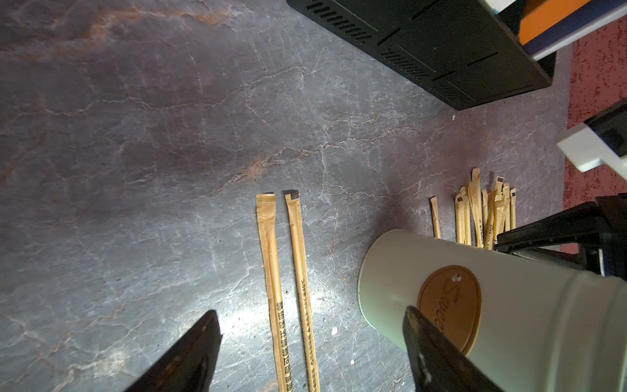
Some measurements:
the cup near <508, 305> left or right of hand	Right.
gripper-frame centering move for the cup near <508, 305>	Right: 116 mm, then down: 24 mm.
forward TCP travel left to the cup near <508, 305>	25 mm.
